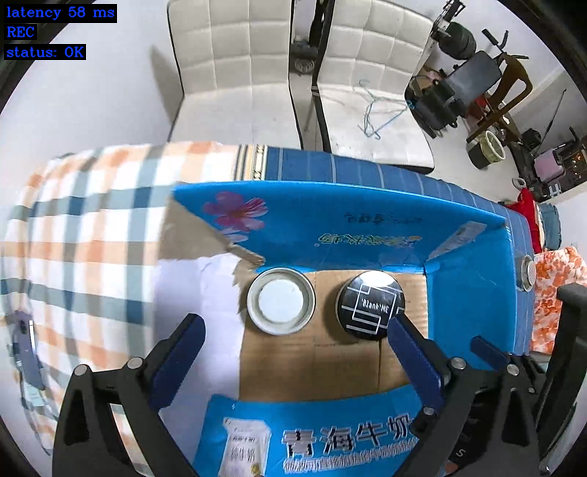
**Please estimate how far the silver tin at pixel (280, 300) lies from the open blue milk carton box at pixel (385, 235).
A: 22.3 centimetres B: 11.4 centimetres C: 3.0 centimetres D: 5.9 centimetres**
B

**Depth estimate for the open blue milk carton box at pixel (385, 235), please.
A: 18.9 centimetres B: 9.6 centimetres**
A

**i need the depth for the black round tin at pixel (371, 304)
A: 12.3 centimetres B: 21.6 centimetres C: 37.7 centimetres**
B

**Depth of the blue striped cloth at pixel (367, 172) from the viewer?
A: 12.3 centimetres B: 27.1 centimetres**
B

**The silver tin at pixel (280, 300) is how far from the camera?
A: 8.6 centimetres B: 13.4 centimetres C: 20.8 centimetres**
C

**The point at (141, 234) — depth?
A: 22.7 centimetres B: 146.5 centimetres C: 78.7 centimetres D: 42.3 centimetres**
A

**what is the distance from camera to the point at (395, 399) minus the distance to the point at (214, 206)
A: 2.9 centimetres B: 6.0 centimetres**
B

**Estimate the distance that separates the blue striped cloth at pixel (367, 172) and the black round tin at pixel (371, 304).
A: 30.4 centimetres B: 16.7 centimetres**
B

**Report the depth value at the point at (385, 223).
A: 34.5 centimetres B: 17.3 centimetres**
B

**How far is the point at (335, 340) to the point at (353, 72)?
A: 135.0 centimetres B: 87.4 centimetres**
B

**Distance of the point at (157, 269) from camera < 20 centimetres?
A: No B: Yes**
B

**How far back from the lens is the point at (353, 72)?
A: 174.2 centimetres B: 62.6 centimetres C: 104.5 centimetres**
B

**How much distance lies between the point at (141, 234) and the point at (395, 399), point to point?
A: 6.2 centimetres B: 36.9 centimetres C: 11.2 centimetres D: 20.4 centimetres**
B

